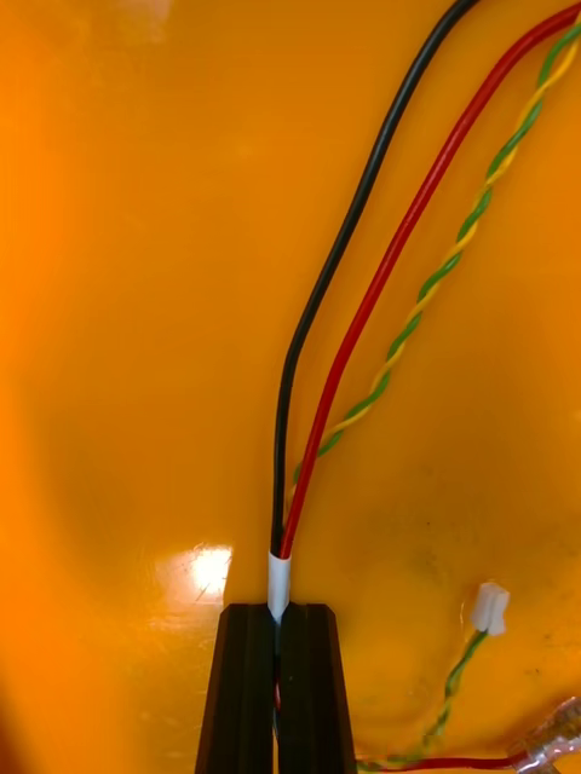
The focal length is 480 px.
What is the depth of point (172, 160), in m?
0.07
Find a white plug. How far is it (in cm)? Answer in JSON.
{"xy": [489, 611], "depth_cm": 9.3}
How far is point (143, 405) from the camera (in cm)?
8.4
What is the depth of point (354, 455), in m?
0.09
